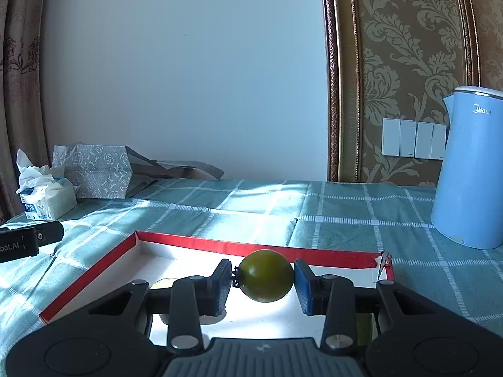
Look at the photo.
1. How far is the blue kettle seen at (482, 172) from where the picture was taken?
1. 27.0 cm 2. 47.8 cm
1. 27.0 cm
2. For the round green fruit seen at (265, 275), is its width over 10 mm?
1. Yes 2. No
1. Yes
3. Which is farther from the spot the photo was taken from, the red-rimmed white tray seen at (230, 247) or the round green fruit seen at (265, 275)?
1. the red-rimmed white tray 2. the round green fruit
1. the red-rimmed white tray
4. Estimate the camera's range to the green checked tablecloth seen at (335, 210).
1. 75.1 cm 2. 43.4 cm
2. 43.4 cm
